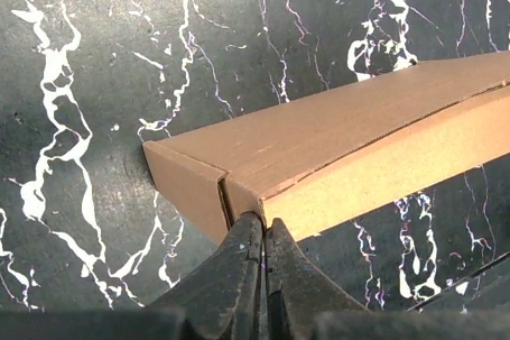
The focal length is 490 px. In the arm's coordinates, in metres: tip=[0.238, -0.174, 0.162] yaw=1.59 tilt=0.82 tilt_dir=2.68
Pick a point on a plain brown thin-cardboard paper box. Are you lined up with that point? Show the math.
Plain brown thin-cardboard paper box: pixel (313, 159)
Spot straight below the gripper: (213, 189)
Error right in the picture ≈ 0.025 m
Error up in the picture ≈ 0.016 m
Picture right, in the arm's axes = (cos(yaw), sin(yaw)) = (cos(1.59), sin(1.59)) = (-0.019, 1.000)
Picture up, in the arm's axes = (-sin(yaw), cos(yaw)) = (-1.000, -0.019)
Move = error right × picture right + error up × picture up = 0.025 × (-0.019, 1.000) + 0.016 × (-1.000, -0.019) = (-0.016, 0.025) m
Target = tip + move = (0.238, -0.174) + (-0.016, 0.025) = (0.222, -0.149) m
Length of the move = √((-0.016)² + 0.025²) = 0.030 m
Lined up (within 0.02 m)? 0.030 ≥ 0.02, so no
